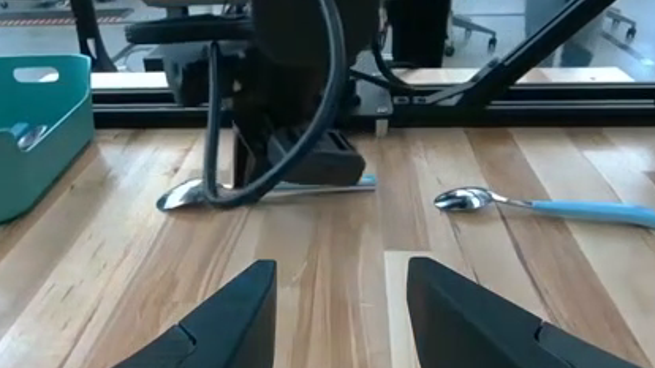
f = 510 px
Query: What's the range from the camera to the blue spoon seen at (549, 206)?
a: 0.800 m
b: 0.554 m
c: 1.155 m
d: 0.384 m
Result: d: 0.384 m
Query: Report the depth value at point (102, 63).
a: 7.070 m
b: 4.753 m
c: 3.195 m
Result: c: 3.195 m
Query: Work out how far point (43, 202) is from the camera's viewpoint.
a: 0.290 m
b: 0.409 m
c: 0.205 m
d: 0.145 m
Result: b: 0.409 m
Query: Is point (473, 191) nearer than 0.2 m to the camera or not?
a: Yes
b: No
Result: b: No
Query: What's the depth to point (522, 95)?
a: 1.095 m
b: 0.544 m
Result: b: 0.544 m
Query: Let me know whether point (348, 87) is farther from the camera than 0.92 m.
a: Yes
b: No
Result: b: No
